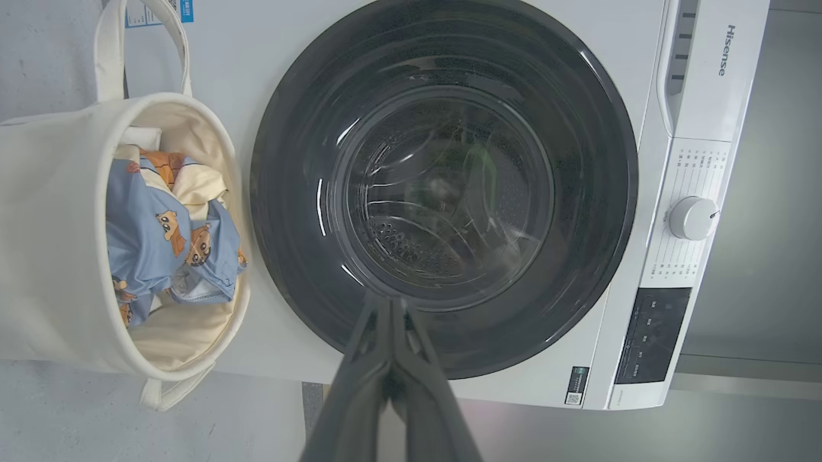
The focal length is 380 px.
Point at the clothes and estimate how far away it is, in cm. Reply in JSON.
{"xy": [158, 236], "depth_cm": 34.7}
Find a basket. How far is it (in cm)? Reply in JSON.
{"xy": [14, 229], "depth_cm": 31.5}
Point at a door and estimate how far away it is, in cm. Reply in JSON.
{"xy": [441, 183], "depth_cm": 51.7}
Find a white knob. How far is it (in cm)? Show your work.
Pixel: (692, 217)
Edge pixels: (682, 238), (700, 196)
Span in the image = √((700 − 682)² + (238 − 196)²) = 46 px
Actual span ≈ 5.4 cm
Distance = focal length × actual span / span in the image = 380 × 5.4 / 46 = 44.6 cm
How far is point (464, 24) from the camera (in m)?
0.417
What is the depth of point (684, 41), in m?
0.411
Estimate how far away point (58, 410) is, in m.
0.468
